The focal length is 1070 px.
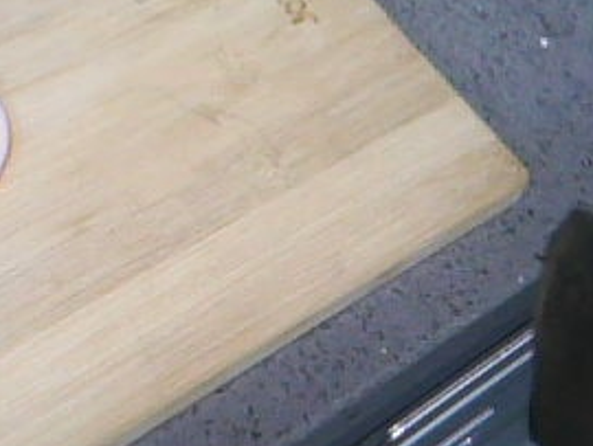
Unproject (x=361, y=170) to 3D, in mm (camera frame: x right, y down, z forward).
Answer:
(20, -16, 335)

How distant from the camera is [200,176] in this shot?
328 millimetres

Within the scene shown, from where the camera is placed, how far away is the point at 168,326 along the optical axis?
30.7cm

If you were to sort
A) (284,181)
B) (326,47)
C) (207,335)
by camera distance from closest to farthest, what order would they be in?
(207,335)
(284,181)
(326,47)

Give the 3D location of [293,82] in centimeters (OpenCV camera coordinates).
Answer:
(-0.1, -4.5, 34.6)

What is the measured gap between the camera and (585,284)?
0.337 ft

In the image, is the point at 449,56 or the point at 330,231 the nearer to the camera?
the point at 330,231

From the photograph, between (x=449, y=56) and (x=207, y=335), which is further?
(x=449, y=56)

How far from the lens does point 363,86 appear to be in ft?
1.140

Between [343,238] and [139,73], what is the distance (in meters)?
0.085

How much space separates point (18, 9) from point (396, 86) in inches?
5.02

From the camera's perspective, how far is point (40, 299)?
0.998ft

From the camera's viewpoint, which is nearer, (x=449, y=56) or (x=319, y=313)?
(x=319, y=313)

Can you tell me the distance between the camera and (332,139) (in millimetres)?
338

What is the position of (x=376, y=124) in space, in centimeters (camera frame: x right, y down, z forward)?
(2.5, -3.1, 34.2)

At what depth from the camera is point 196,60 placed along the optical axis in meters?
0.345

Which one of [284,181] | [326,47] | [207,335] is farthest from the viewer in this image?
[326,47]

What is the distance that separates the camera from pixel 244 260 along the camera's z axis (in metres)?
0.318

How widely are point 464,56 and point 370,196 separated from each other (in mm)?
73

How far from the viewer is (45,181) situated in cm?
32.1

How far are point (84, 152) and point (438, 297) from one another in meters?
0.116

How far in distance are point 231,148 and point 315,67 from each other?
0.136ft

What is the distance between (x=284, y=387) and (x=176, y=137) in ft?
0.270
